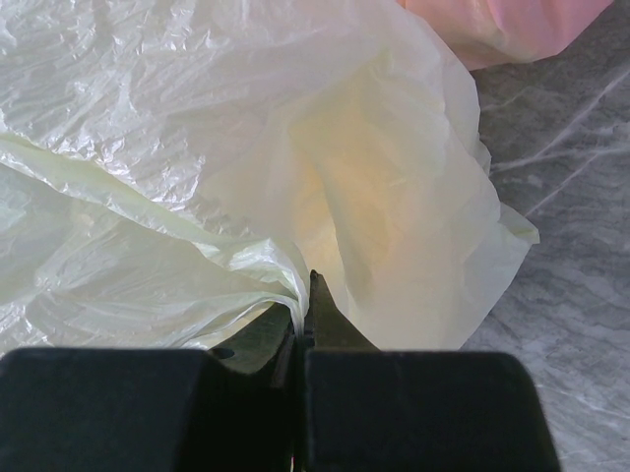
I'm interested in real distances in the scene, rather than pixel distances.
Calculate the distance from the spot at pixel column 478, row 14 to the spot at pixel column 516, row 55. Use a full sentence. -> The 3D distance between the spot at pixel column 478, row 14 and the spot at pixel column 516, row 55 comes to 2.4 cm.
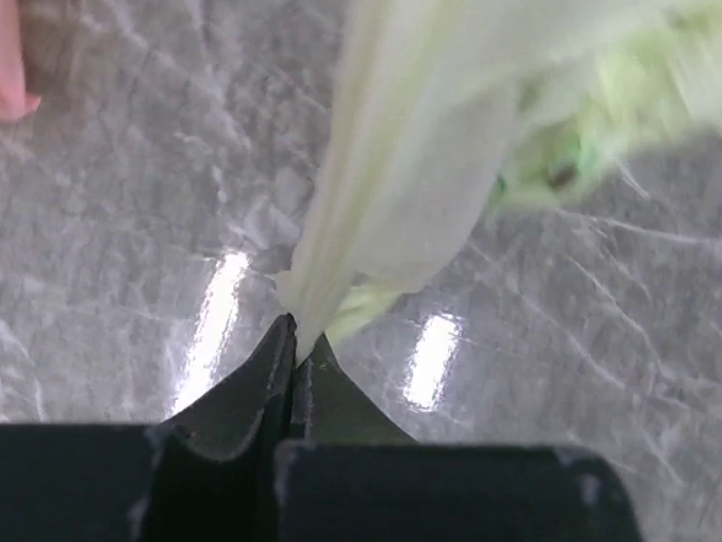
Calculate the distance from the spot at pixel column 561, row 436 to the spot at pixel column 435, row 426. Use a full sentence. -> The 3D distance between the spot at pixel column 561, row 436 and the spot at pixel column 435, row 426 comes to 6.6 cm.
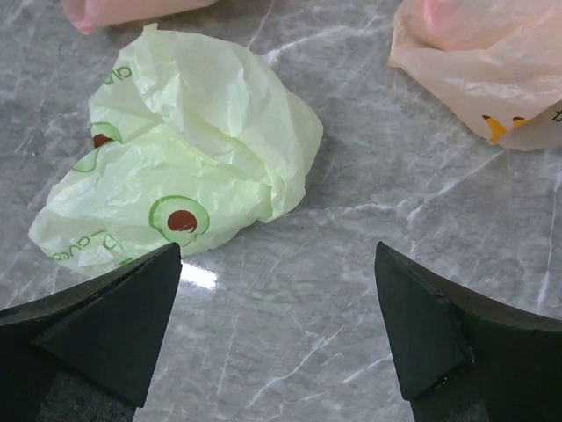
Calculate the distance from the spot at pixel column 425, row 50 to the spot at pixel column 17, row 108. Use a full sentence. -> The 3D distance between the spot at pixel column 425, row 50 and the spot at pixel column 17, row 108 comes to 43.2 cm.
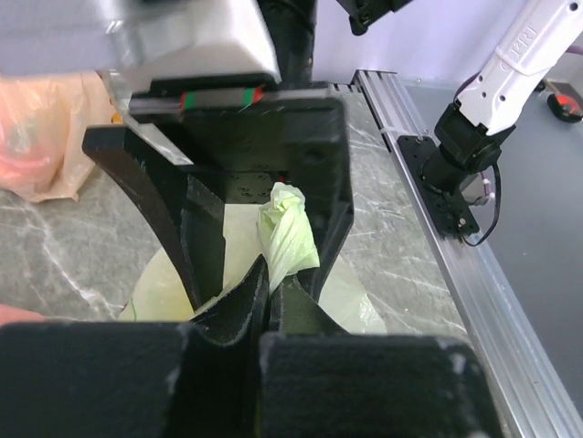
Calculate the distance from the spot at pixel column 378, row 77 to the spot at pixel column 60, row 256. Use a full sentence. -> The 3D distance between the spot at pixel column 378, row 77 and the spot at pixel column 60, row 256 comes to 63.6 cm.
